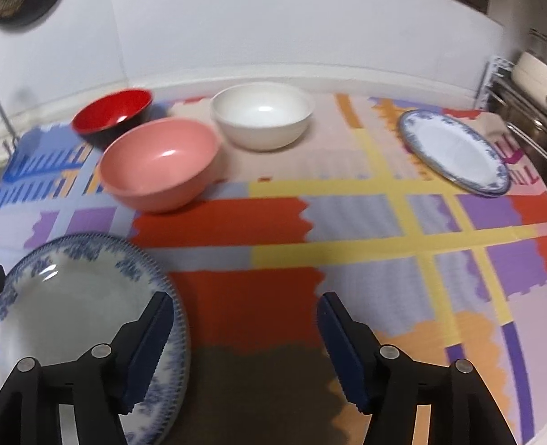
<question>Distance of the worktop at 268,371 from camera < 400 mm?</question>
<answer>yes</answer>
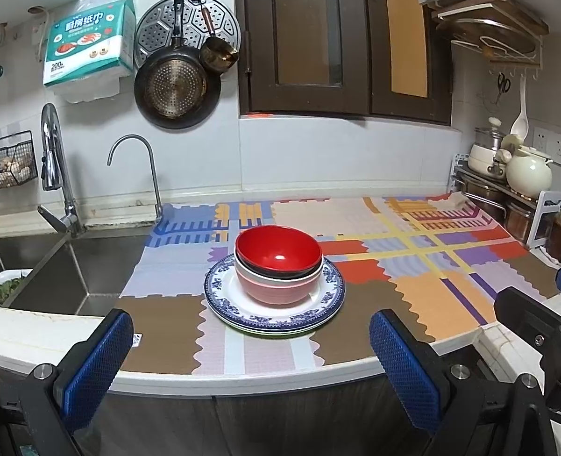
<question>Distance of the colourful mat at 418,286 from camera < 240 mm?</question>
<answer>no</answer>
